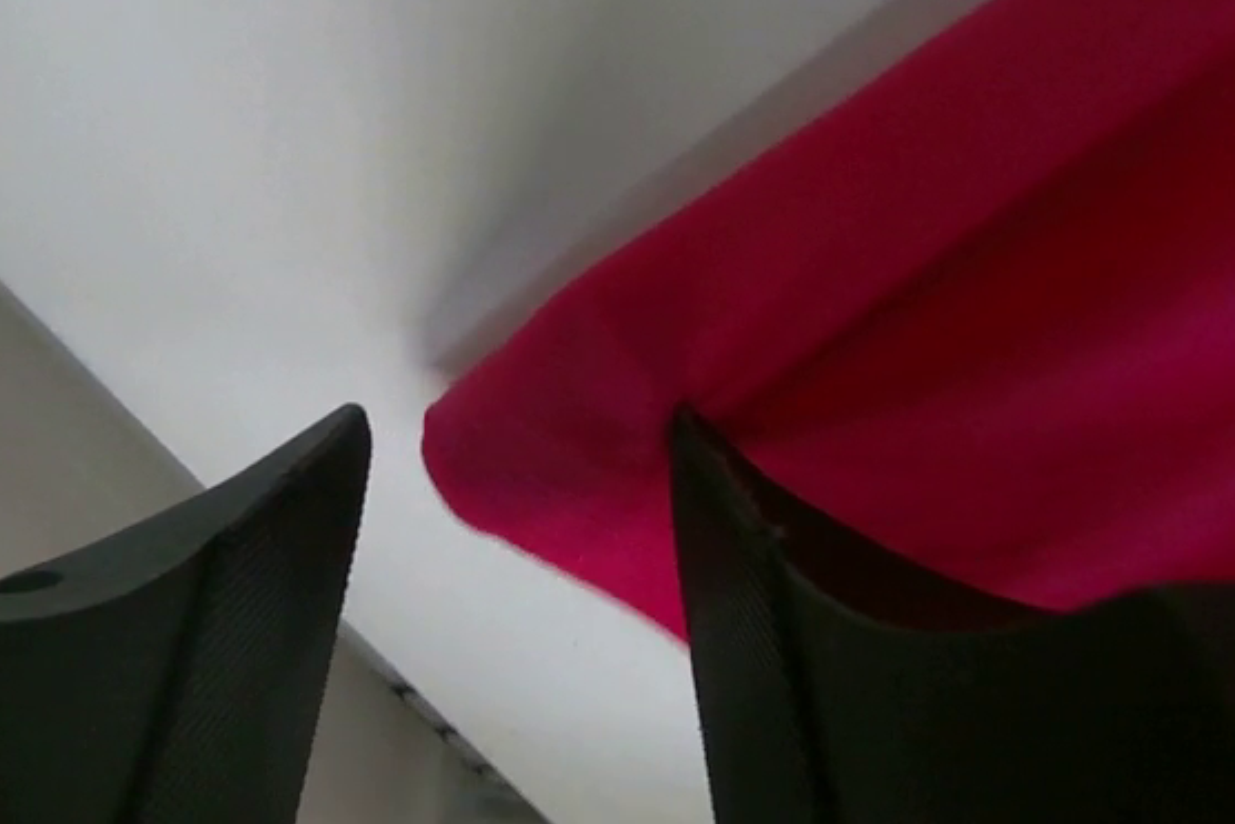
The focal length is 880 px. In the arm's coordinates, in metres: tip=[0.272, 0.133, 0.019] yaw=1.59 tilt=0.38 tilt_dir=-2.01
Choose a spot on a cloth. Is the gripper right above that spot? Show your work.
Cloth: at (965, 312)
Where the gripper would land: (513, 418)
Error right in the picture ≈ 0.061 m
Error up in the picture ≈ 0.039 m
Picture right, in the arm's axes = (cos(yaw), sin(yaw)) = (cos(1.59), sin(1.59)) = (-0.019, 1.000)
Picture up, in the arm's axes = (-sin(yaw), cos(yaw)) = (-1.000, -0.019)
Move = error right × picture right + error up × picture up = 0.061 × (-0.019, 1.000) + 0.039 × (-1.000, -0.019) = (-0.040, 0.060) m
New position = tip + move = (0.272, 0.133) + (-0.040, 0.060) = (0.232, 0.193) m
Length of the move = √((-0.040)² + 0.060²) = 0.072 m
Lined up (within 0.02 m)? 0.072 ≥ 0.02, so no
